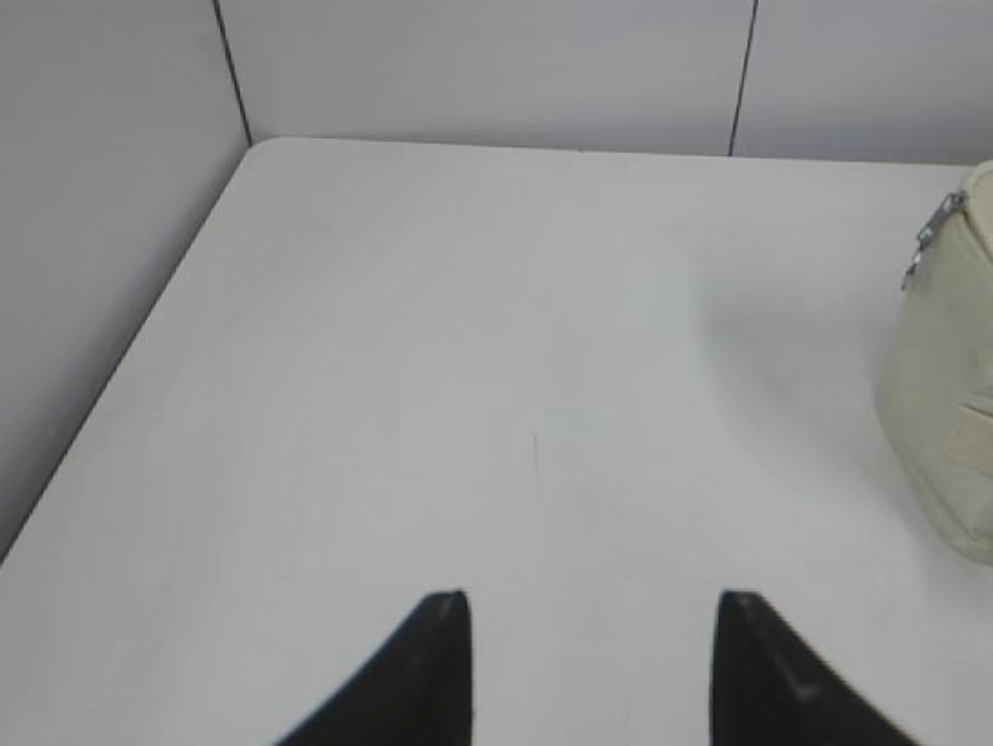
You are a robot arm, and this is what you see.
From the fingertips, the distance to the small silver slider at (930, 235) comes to 38 cm.
